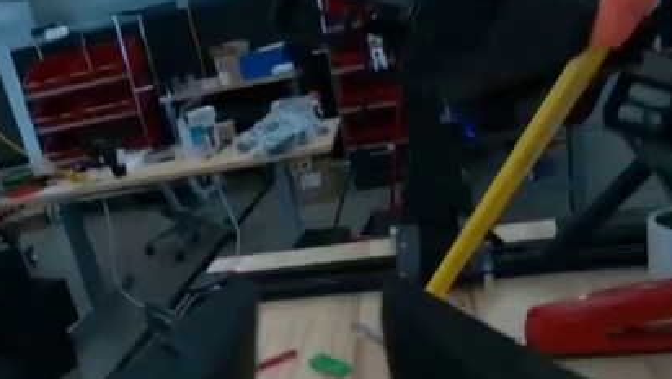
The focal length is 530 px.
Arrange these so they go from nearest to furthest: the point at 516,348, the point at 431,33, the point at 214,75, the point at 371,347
1. the point at 516,348
2. the point at 431,33
3. the point at 371,347
4. the point at 214,75

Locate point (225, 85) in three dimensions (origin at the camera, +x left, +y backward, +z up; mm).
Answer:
(877, -4138, 815)

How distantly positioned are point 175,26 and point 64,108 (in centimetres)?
119.3

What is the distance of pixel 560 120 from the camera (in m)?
0.154

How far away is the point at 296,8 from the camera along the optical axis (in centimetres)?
21.7

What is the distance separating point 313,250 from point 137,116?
12.923ft

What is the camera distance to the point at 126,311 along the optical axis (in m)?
2.766

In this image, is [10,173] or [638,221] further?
[10,173]

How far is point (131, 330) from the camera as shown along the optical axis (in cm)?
254.8

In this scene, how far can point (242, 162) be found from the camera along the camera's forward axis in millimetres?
2163

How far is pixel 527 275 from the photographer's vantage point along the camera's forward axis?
711mm

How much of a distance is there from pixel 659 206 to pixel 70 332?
242.5 centimetres

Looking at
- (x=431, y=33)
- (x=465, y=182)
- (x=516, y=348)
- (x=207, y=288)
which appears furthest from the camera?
(x=207, y=288)

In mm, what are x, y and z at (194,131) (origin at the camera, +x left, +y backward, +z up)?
(671, -2457, 273)

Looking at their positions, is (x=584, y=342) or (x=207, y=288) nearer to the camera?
(x=584, y=342)

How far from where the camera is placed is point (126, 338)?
2465mm

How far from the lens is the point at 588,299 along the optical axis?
21.29 inches

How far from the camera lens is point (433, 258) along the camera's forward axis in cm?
72.5

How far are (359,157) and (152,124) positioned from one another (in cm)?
184.6

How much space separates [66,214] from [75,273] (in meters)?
0.427

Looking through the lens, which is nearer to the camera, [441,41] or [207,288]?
[441,41]

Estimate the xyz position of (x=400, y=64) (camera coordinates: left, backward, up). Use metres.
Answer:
(-0.023, -0.203, 0.047)

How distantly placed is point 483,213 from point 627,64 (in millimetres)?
92
